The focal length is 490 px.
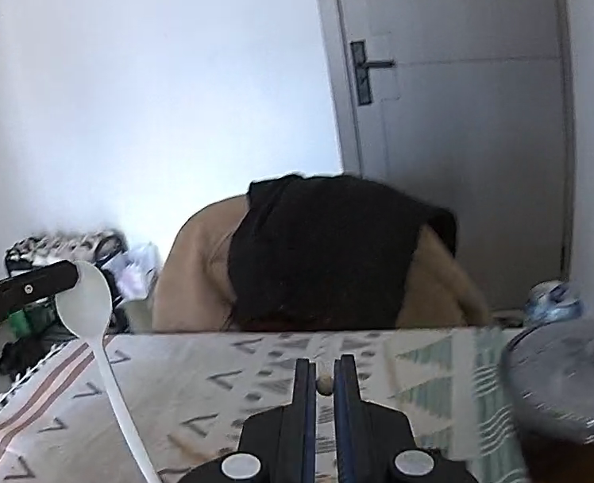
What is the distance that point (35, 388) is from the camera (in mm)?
631

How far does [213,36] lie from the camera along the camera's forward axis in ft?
5.652

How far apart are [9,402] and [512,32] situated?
1771 millimetres

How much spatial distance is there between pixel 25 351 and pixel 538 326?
235.0 centimetres

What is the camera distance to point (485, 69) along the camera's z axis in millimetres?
1567

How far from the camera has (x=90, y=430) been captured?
0.532 metres

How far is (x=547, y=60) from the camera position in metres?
1.504

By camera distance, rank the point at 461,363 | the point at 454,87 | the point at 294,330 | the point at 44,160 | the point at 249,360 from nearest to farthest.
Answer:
1. the point at 461,363
2. the point at 249,360
3. the point at 294,330
4. the point at 454,87
5. the point at 44,160

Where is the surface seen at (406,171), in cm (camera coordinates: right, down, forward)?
(40.4, -26.2, 177.5)

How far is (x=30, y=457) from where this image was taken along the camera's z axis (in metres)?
0.489

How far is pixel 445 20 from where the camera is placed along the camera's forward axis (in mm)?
1530

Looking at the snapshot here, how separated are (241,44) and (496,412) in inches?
63.43

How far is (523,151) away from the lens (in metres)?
1.653

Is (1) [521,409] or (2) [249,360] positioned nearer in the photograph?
(1) [521,409]

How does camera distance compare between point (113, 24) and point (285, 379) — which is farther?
point (113, 24)

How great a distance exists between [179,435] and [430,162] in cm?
147.4

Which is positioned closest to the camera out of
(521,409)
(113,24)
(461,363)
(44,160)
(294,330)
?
(521,409)

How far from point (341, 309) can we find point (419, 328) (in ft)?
0.383

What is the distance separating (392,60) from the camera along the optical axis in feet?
5.339

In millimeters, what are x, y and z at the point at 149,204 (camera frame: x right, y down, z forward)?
(-643, -161, 2064)

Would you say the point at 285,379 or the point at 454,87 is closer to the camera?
the point at 285,379

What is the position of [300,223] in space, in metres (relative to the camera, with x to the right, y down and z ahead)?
(0.005, -0.027, 0.742)

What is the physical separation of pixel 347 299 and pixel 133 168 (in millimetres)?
1575
